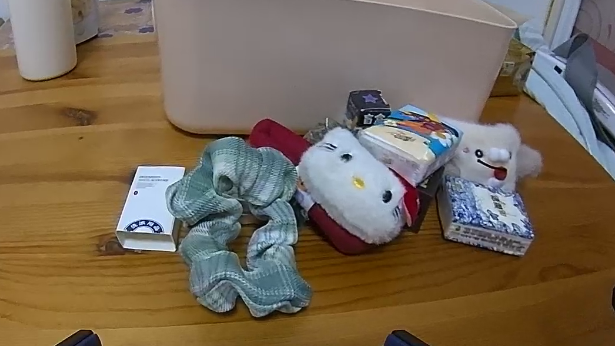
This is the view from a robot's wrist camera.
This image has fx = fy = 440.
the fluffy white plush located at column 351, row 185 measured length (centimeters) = 7
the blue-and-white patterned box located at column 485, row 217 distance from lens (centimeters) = 25
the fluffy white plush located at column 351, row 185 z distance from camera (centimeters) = 22
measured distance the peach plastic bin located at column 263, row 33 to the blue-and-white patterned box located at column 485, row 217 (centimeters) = 18
